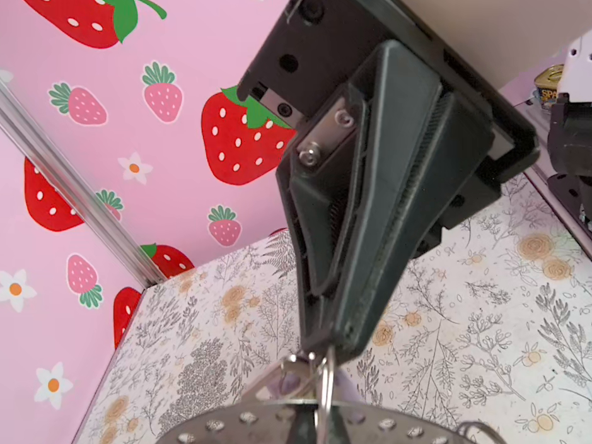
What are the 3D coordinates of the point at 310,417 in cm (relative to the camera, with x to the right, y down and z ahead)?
(0.3, 3.8, 9.1)

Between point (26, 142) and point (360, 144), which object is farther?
point (26, 142)

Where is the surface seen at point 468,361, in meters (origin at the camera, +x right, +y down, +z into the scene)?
(0.175, 0.131, 0.429)

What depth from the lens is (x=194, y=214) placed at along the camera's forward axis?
0.86 meters

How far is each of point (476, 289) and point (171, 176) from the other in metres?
0.57

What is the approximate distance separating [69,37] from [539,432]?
30.94 inches

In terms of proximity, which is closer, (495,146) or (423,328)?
(495,146)

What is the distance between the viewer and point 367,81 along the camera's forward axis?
0.13 metres

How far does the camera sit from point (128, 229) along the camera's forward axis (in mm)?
891

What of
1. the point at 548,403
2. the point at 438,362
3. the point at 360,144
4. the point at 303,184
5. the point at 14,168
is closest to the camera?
the point at 360,144

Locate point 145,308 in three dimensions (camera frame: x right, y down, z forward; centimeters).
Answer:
(-28.1, 14.9, 83.2)

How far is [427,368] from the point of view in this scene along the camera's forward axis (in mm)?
445

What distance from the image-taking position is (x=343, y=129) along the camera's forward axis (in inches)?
5.51

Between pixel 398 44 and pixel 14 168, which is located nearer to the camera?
pixel 398 44

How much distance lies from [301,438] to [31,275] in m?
0.76

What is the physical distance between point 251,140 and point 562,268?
51.5 cm

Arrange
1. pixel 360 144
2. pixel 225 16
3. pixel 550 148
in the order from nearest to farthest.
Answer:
1. pixel 360 144
2. pixel 550 148
3. pixel 225 16

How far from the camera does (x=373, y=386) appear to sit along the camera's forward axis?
1.522 feet

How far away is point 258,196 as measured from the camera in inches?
32.34

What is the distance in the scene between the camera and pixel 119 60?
0.69m

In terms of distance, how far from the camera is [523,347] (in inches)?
16.11

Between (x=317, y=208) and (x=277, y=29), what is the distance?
5.7 centimetres

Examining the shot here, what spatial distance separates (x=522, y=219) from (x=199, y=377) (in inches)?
18.73
